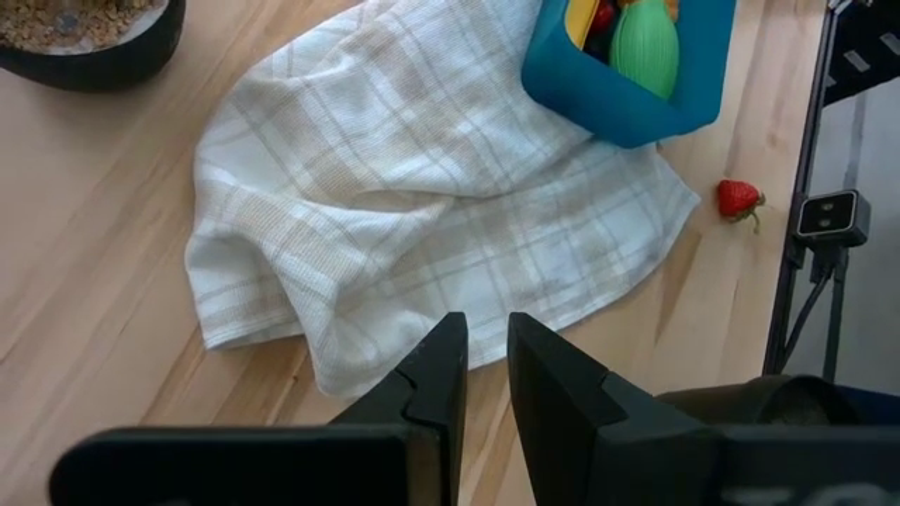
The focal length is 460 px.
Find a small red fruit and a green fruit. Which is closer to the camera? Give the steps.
Small red fruit: at (741, 197), depth ≈ 39.5 cm
Green fruit: at (644, 41), depth ≈ 32.3 cm
Comparison: 32.3 < 39.5
Closer: green fruit
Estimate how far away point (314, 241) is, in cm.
21.2
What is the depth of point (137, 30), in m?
0.196
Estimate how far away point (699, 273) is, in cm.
39.0
